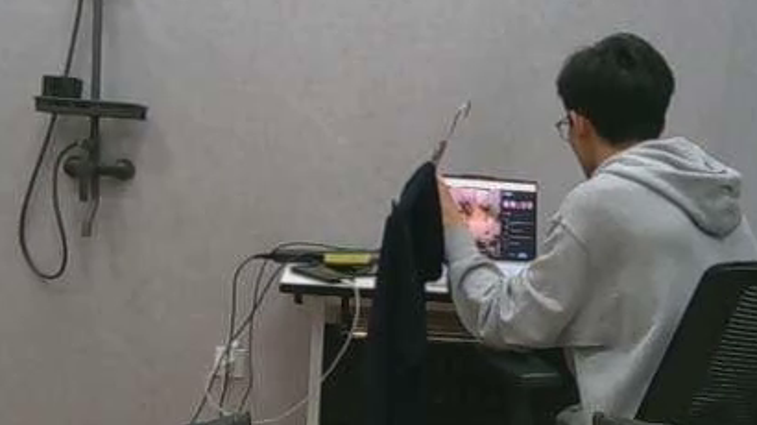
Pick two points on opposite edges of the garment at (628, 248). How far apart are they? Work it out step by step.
True span ~ 44.1 cm
Endpoints: (525, 346), (718, 163)
Apparent span = sqrt((718 - 525)**2 + (346 - 163)**2) = 266 px
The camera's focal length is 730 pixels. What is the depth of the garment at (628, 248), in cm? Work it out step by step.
Distance from the camera = focal length * true span / apparent span = 730 * 44.1 / 266 = 121.0 cm
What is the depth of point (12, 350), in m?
2.17
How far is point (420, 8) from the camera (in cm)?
210.3
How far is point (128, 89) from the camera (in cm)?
208.3
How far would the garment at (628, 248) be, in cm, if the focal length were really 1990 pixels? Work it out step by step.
Distance from the camera = focal length * true span / apparent span = 1990 * 44.1 / 266 = 329.9 cm
